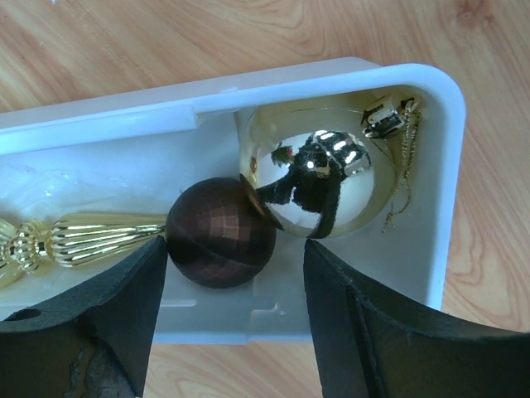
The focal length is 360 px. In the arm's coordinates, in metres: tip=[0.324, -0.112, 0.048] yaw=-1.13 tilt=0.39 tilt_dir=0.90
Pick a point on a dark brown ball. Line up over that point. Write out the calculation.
Dark brown ball: at (220, 236)
Going straight down, the gripper lands at: (235, 244)
Gap right in the image ≈ -0.004 m
Gap up in the image ≈ 0.010 m
Image right, in the arm's axes = (cos(yaw), sin(yaw)) = (cos(-1.13), sin(-1.13)) = (0.427, -0.904)
Image up, in the arm's axes = (-sin(yaw), cos(yaw)) = (0.904, 0.427)
Move = gap right × image right + gap up × image up = -0.004 × (0.427, -0.904) + 0.010 × (0.904, 0.427) = (0.007, 0.008) m
New position = tip + move = (0.324, -0.112) + (0.007, 0.008) = (0.331, -0.104) m
Length of the move = √(0.007² + 0.008²) = 0.011 m
Lined up to begin with (within 0.02 m)? 0.011 < 0.02, so yes
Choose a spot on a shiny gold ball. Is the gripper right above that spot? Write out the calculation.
Shiny gold ball: at (318, 170)
Going straight down, the gripper lands at: (235, 244)
Gap right in the image ≈ 0.029 m
Gap up in the image ≈ 0.040 m
Image right, in the arm's axes = (cos(yaw), sin(yaw)) = (cos(-1.13), sin(-1.13)) = (0.427, -0.904)
Image up, in the arm's axes = (-sin(yaw), cos(yaw)) = (0.904, 0.427)
Move = gap right × image right + gap up × image up = 0.029 × (0.427, -0.904) + 0.040 × (0.904, 0.427) = (0.049, -0.009) m
New position = tip + move = (0.324, -0.112) + (0.049, -0.009) = (0.373, -0.121) m
Length of the move = √(0.049² + (-0.009)²) = 0.050 m
Lined up (within 0.02 m)? 0.050 ≥ 0.02, so no
